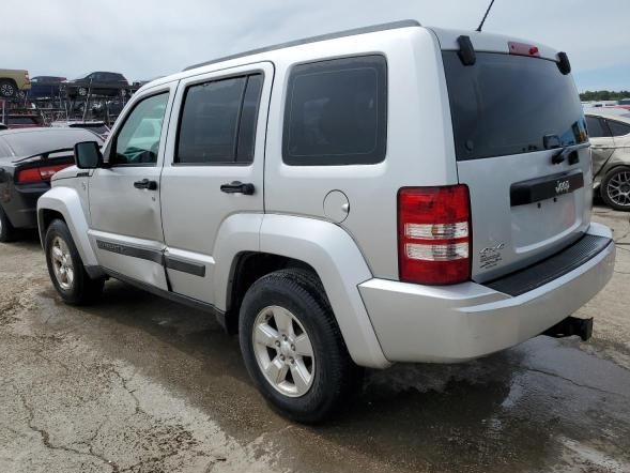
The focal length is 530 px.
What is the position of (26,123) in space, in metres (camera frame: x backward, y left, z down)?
(-18.72, 10.01, -3.91)

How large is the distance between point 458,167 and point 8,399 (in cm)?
292

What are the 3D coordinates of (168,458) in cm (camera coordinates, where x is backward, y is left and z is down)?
(-260, 71, 108)

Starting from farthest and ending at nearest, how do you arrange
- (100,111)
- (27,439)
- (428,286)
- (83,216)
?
1. (100,111)
2. (83,216)
3. (27,439)
4. (428,286)

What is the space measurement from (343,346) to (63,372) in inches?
82.7

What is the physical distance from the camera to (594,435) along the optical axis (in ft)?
8.68

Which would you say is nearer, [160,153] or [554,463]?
[554,463]

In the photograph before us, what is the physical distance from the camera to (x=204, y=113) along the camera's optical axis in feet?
10.6

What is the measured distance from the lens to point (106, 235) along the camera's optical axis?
4.08m

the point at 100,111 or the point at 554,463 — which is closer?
the point at 554,463

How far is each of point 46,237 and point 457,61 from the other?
405 cm

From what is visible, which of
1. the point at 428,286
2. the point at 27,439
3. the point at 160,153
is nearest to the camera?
the point at 428,286

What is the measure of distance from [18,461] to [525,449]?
2.46 meters

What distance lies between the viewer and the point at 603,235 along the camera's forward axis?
3.10 meters

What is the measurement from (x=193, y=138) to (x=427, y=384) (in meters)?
2.06

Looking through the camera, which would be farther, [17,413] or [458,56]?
[17,413]

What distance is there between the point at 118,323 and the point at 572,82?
374cm

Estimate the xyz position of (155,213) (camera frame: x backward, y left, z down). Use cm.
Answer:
(-352, 104, -15)

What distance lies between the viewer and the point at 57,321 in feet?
14.7

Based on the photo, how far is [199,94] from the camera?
3311mm

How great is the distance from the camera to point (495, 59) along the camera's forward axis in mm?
2504

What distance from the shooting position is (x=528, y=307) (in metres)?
2.31

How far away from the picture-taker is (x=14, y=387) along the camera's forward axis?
337cm
